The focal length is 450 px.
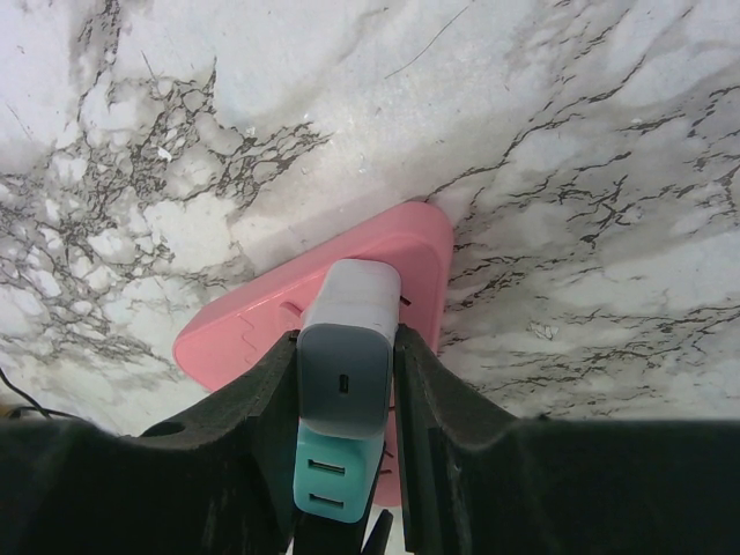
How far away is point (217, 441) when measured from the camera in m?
0.065

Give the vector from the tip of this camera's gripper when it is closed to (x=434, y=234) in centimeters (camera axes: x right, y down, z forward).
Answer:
(2.7, -3.5, 0.7)

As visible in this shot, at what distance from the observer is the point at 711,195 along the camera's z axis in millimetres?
139

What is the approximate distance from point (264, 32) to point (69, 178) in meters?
0.160

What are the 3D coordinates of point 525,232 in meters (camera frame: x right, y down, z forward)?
(0.056, -0.018, 0.168)

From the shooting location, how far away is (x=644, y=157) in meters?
0.142

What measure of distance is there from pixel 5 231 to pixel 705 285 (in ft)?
1.315

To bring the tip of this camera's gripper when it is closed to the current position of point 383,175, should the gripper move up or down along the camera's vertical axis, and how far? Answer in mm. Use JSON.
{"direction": "up", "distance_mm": 61}

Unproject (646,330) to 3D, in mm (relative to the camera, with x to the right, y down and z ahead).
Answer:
(101, 18, 166)

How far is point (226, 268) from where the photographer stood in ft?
0.785

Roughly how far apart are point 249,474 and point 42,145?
26.4 centimetres

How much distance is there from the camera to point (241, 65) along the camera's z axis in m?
0.182

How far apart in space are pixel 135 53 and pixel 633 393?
10.12 inches

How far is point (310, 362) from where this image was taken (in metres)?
0.128

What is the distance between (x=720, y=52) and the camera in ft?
0.406

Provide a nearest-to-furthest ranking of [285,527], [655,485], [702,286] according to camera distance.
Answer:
1. [655,485]
2. [285,527]
3. [702,286]

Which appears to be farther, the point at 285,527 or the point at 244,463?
the point at 285,527

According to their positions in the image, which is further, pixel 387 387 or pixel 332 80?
pixel 332 80

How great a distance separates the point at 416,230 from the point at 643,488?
0.126 m

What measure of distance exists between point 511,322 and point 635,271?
0.163 feet

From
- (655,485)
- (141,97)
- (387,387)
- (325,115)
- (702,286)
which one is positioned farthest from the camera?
(141,97)

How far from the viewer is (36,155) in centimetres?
25.9

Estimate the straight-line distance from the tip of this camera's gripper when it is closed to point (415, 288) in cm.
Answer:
2.9

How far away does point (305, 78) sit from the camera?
17.4 cm

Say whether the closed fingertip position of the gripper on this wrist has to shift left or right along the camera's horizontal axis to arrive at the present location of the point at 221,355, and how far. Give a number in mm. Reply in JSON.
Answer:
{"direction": "left", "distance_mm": 60}

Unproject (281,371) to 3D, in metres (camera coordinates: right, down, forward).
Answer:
(-0.022, 0.021, 0.106)
